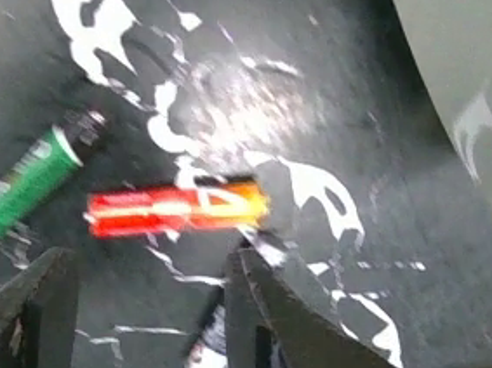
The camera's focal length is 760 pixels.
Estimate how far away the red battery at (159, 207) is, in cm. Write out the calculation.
True size ≈ 4.5 cm
Endpoints: (85, 213), (267, 200)
Size in pixels = sqrt((267 - 85)^2 + (213 - 200)^2) = 182 px
Depth = focal length * true size / size in pixels = 760 * 4.5 / 182 = 18.8 cm
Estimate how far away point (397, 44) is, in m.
0.190
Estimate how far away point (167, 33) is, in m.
0.182
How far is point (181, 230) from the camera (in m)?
0.197
